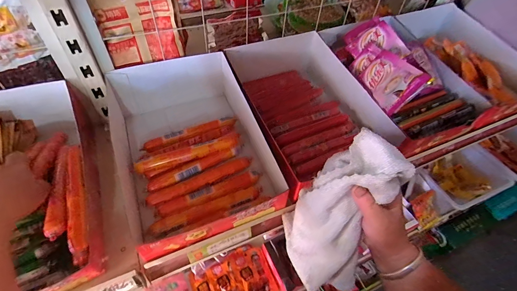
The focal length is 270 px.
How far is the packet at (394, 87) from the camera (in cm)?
45.4
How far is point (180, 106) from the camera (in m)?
0.373
